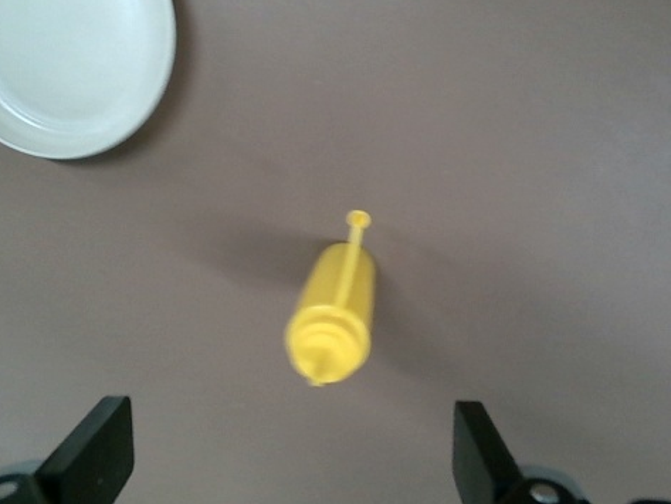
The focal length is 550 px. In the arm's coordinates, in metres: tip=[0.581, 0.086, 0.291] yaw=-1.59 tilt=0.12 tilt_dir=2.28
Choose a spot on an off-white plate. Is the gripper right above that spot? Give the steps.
Off-white plate: pixel (48, 19)
Going straight down, the gripper lands at: (350, 217)
Offset right in the picture: about -0.236 m
Offset up in the picture: about 0.158 m
Picture right, in the arm's axes = (cos(yaw), sin(yaw)) = (cos(-1.59), sin(-1.59)) = (-0.019, -1.000)
Picture up, in the arm's axes = (-sin(yaw), cos(yaw)) = (1.000, -0.019)
Move = offset right * picture right + offset up * picture up = -0.236 * (-0.019, -1.000) + 0.158 * (1.000, -0.019) = (0.162, 0.233) m
Goal = tip + move = (0.581, 0.086) + (0.162, 0.233) = (0.743, 0.319) m
Distance to move = sqrt(0.162^2 + 0.233^2) = 0.284 m
Lined up (within 0.02 m)? 0.284 >= 0.02, so no
